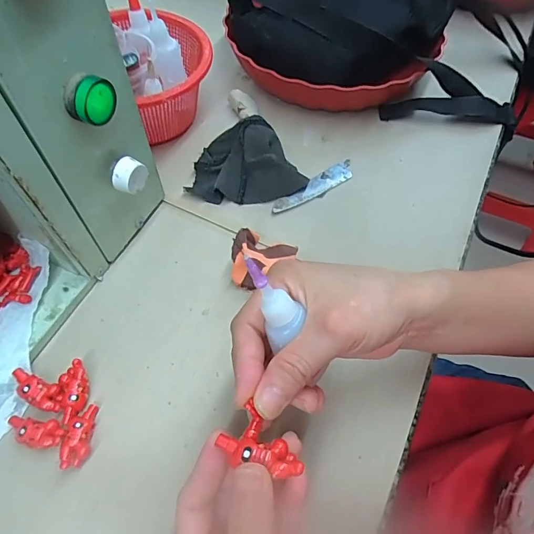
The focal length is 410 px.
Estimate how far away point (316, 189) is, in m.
0.407
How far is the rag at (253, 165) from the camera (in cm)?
39.5
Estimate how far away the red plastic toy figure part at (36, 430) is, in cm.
27.8
